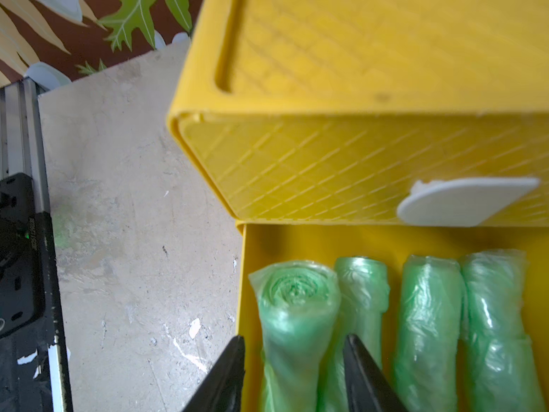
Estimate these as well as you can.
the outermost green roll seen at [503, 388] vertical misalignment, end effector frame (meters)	0.053 down
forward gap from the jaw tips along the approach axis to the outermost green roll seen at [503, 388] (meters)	0.016
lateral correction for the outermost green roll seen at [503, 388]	right
